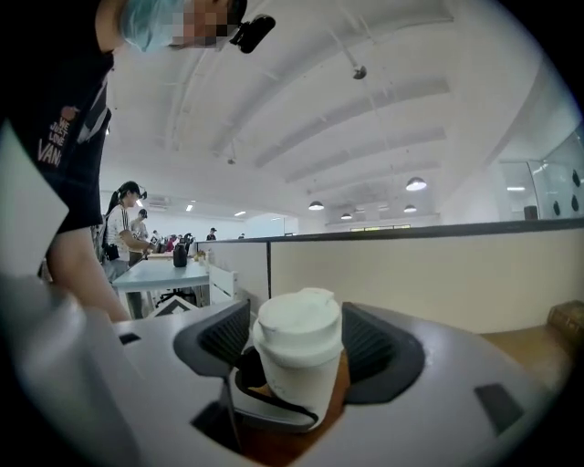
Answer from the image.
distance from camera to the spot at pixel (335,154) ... 3.72 metres
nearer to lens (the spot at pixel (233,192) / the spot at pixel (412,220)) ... the spot at pixel (233,192)
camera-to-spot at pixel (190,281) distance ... 0.80 metres
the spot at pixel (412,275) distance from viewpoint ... 0.29 metres
